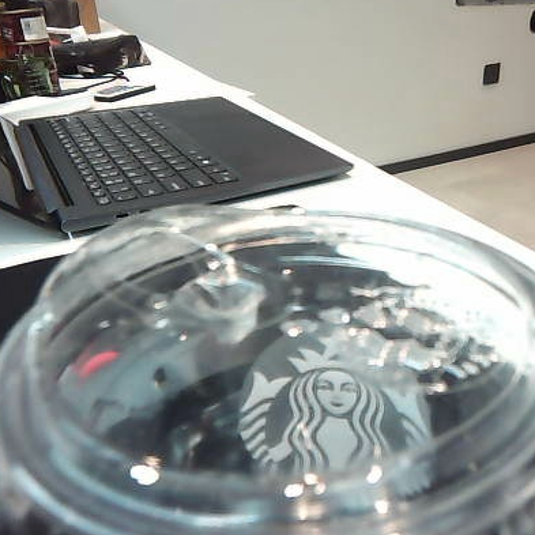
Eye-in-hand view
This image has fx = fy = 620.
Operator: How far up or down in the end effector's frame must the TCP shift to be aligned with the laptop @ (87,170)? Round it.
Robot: Move the gripper 10 cm down.
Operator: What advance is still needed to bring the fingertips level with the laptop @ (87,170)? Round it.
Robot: 39 cm from the fingertips.
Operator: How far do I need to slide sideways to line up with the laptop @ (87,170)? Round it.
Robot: 17 cm to the left, more or less.
